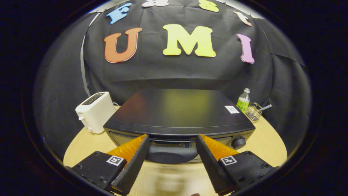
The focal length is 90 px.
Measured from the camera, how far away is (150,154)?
0.114 m

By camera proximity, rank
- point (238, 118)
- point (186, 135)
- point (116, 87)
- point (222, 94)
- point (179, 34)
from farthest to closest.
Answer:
point (116, 87) > point (179, 34) > point (222, 94) > point (238, 118) > point (186, 135)

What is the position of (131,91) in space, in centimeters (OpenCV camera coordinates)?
(-29.2, -5.1, 60.8)

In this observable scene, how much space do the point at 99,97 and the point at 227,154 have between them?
49.9cm

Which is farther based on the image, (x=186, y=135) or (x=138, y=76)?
(x=138, y=76)

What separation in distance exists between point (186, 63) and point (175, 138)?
53.0 cm

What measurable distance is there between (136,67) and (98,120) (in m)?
0.432

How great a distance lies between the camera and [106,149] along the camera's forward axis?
0.241 metres

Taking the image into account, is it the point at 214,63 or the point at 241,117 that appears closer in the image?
the point at 241,117

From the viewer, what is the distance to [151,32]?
467mm

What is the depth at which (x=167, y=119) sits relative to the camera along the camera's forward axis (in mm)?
177

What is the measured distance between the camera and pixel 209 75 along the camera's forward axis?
56.7 centimetres

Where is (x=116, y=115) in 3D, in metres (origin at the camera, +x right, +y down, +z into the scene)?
(-0.134, 0.046, 0.184)

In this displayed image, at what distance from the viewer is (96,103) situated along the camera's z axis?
1.015ft

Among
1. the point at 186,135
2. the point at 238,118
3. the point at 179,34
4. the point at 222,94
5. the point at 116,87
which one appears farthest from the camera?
the point at 116,87

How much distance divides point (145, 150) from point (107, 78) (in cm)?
69.3

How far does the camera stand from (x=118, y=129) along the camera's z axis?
0.144 meters

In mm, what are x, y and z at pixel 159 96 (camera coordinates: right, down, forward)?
(-45, -6, 284)

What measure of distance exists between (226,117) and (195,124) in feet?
0.245

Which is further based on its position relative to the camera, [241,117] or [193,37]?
[193,37]

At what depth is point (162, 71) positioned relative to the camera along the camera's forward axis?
56.7 centimetres

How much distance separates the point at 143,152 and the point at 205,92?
282mm

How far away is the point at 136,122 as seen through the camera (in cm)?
16.8
